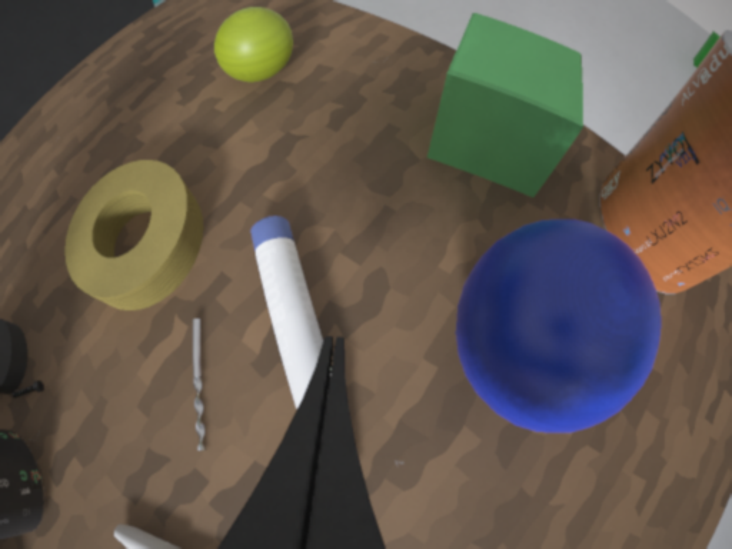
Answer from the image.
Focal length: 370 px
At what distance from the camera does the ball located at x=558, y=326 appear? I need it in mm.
77 millimetres
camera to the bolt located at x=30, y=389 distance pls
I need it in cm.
12.0 centimetres
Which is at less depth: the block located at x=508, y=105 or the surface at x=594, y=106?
the block located at x=508, y=105
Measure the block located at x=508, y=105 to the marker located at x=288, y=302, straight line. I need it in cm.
10.6 centimetres
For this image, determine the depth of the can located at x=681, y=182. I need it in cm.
10.0 centimetres
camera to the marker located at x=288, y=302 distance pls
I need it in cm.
12.6 centimetres
